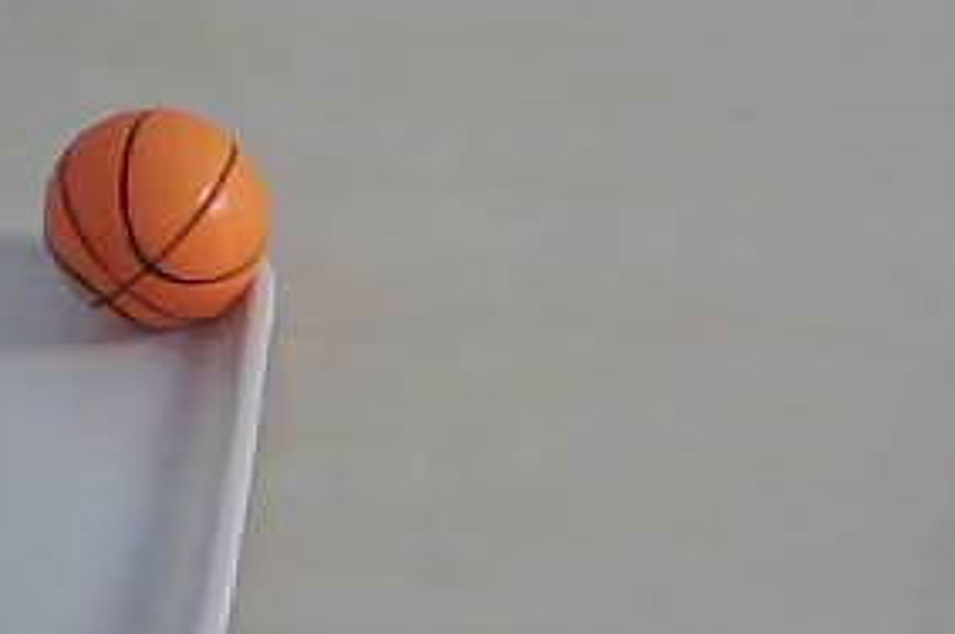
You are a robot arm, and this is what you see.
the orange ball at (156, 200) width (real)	5.6 cm
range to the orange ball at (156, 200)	42.3 cm
